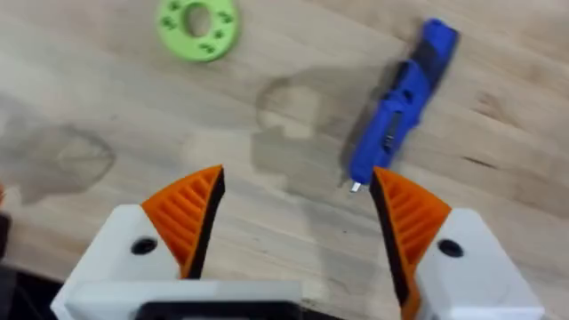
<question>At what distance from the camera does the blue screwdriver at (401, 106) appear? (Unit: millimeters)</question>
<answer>approximately 362mm</answer>
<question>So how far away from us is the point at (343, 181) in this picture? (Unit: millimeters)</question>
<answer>approximately 421mm</answer>
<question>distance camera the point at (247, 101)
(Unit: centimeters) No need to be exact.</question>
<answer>approximately 40cm</answer>
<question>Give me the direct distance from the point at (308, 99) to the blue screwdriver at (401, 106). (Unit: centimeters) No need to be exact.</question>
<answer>approximately 11cm</answer>
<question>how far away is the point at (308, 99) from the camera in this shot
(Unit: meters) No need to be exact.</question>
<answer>approximately 0.40m</answer>
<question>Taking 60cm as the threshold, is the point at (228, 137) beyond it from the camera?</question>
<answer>no</answer>
